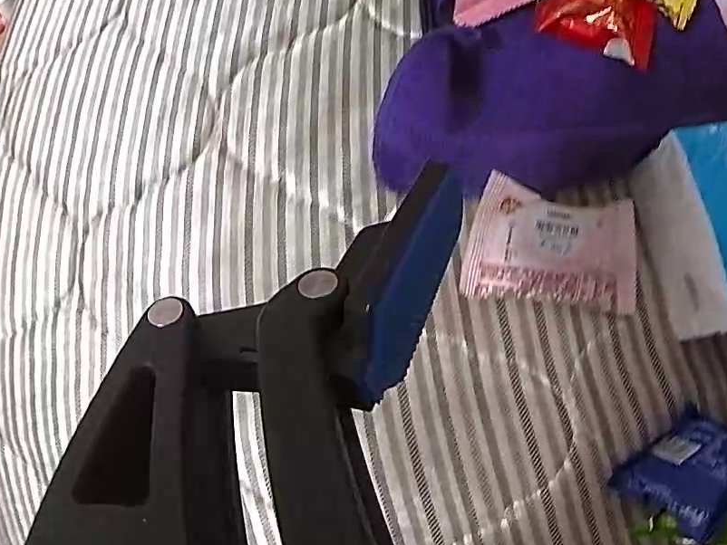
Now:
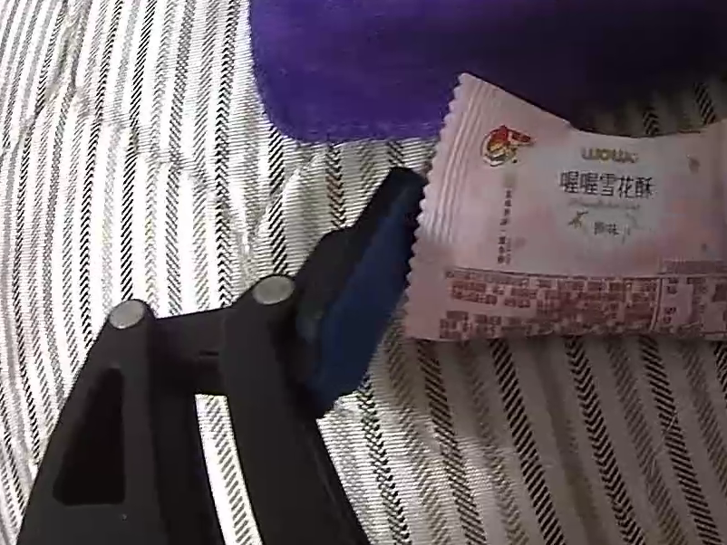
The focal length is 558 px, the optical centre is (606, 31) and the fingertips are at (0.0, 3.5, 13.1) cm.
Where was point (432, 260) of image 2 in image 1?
[474, 257]
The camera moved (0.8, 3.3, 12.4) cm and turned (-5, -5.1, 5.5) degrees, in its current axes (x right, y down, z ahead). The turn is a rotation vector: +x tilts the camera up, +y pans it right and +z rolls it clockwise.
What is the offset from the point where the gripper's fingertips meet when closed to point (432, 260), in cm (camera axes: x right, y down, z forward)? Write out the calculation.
In image 1: (474, 257)
Lens distortion: significant, but it mostly cancels in the depth
Without the rotation = (474, 257) rotated by (5, 5.1, -5.5) degrees = (548, 208)
Parallax in x = 548 − 432 = 116 px
Pixels from centre = 548 − 606 = -58 px
Depth = (focal length × move right − pixels from centre × move ahead) ÷ parallax = (558 × 0.8 − (-58) × 12.4) ÷ 116 = (446.4 − (-719.2)) ÷ 116 = 1165.6 ÷ 116 = 10.0 cm
Right of the camera ≈ -3.4 cm
Down from the camera ≈ 4.5 cm
Offset = (right, down, depth) − fingertips = (-3.4, 4.5, 10.0) − (0.0, 3.5, 13.1) = (-3.4, 1.0, -3.1) cm
Between the fingers? maybe
